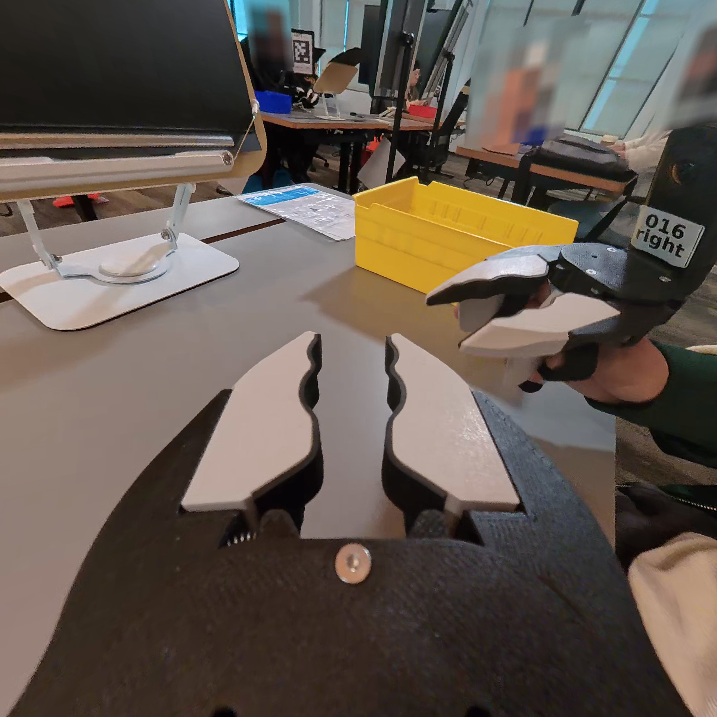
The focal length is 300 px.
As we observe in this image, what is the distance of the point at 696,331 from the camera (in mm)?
2001

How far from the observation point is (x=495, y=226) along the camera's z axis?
0.515m

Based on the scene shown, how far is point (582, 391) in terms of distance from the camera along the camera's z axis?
0.253 m

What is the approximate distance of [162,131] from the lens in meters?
0.280

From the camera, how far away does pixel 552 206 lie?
1.888 m

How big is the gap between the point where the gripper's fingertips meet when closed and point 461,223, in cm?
49.6

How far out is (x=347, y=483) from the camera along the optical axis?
0.221 metres

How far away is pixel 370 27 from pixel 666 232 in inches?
272.61

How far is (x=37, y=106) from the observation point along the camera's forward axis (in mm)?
220

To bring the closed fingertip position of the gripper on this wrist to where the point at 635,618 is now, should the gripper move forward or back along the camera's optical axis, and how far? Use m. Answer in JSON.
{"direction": "back", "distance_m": 0.097}

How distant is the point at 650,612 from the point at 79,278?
24.47 inches

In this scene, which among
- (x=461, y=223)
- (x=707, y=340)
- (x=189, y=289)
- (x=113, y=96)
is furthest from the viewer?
(x=707, y=340)

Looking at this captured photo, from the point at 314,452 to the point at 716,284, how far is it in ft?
13.760

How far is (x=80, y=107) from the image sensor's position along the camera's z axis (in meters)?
0.236

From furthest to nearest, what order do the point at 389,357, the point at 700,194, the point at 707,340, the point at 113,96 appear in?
the point at 707,340
the point at 113,96
the point at 700,194
the point at 389,357

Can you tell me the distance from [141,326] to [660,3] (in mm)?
7666

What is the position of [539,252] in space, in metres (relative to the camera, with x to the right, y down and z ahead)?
(0.134, -0.079, 0.223)

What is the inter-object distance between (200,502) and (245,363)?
24.8 centimetres

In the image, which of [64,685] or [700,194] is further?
[700,194]

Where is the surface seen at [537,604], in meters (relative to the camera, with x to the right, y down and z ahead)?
(0.027, 0.037, 0.045)

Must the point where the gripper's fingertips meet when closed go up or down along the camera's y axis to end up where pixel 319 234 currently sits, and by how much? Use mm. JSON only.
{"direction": "up", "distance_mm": 221}

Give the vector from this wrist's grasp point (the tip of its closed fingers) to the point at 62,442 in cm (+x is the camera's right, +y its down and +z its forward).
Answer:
(-21.2, 7.0, 7.2)

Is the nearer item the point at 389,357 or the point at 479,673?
the point at 479,673

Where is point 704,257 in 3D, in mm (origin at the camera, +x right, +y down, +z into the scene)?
(207, -61, 180)

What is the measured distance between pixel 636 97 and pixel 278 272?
285.73 inches

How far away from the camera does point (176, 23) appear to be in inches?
10.78

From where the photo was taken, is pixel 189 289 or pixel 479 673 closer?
pixel 479 673
